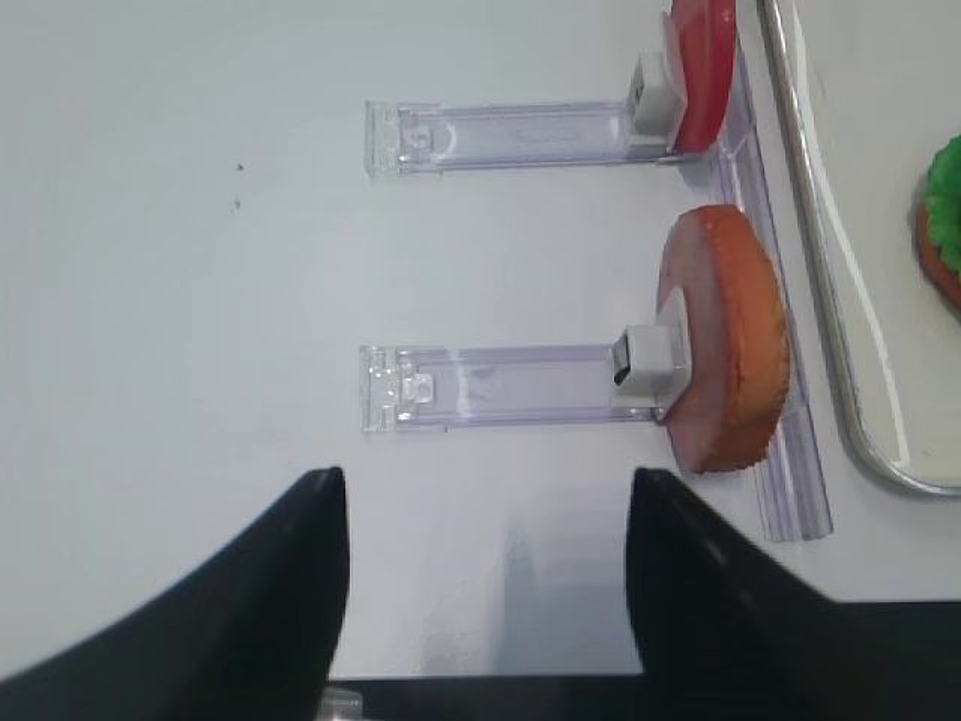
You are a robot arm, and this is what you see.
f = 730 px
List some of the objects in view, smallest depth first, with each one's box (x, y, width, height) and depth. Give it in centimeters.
- brown toy patty: [659, 206, 132, 267]; 22.8 cm
- red toy tomato slice: [671, 0, 65, 153]; 29.2 cm
- white tray: [766, 0, 195, 494]; 36.1 cm

